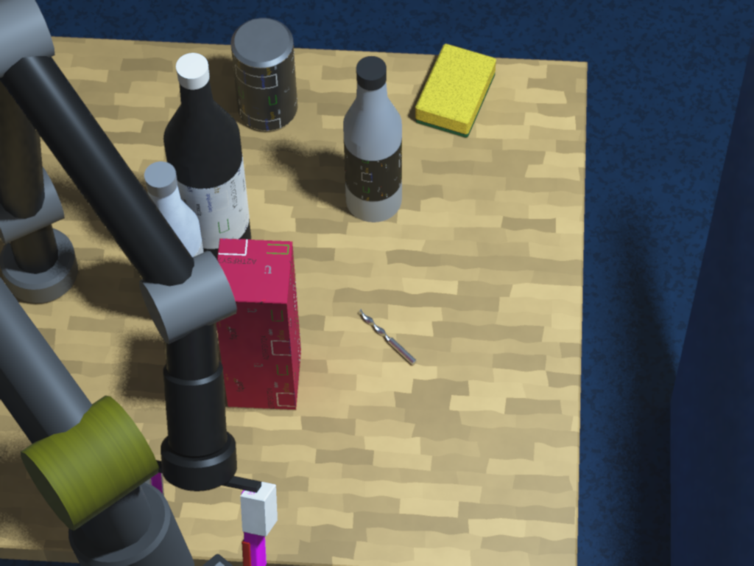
Q: How far away does the bottle at (207, 158) sit from the point where this was shot? Tell me briefly.
A: 2.09 m, roughly.
Q: What distance separates the sponge at (455, 91) from the camera? Tell me briefly.
A: Looks like 2.34 m.
Q: Who's closer to the camera, pixel (169, 426) or the can at (264, 74)? Answer in a sentence.
A: That would be pixel (169, 426).
Q: how far is the bottle at (207, 158) from pixel (297, 368) in real life
Answer in a sentence.
A: The distance is about 0.24 m.
Q: Which is the closer of the two, pixel (190, 415) or pixel (699, 486)? Answer in a sentence.
A: It's pixel (190, 415).
Q: Distance of pixel (297, 368) from the lens? Tell me briefly.
A: Roughly 2.16 m from the viewpoint.
Q: In three-dimensional space, how far apart are the can at (264, 74) and pixel (238, 155)? Tell me briefly.
A: Roughly 0.16 m.
